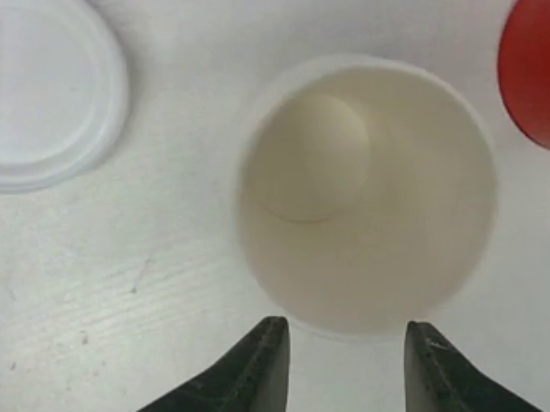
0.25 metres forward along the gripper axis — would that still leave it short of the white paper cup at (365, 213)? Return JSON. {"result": false}
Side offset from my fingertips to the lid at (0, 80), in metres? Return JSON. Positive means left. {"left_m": 0.148}
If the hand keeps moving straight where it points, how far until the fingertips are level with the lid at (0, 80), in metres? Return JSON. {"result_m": 0.147}
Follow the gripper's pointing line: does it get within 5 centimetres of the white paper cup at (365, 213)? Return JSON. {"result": false}
